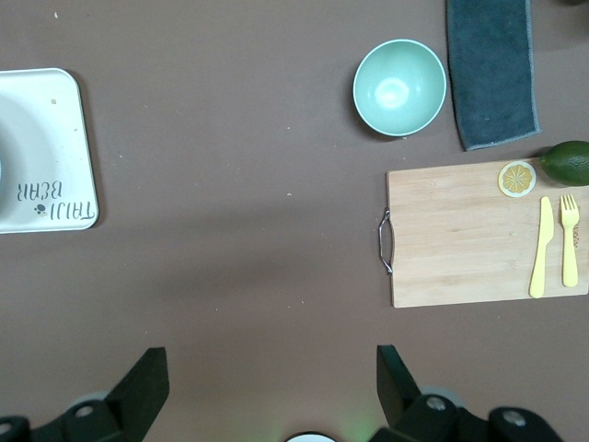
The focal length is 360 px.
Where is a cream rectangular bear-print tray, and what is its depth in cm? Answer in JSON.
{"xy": [46, 152], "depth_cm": 59.6}
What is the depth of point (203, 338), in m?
0.654
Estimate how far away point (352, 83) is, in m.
0.562
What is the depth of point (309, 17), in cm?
54.4
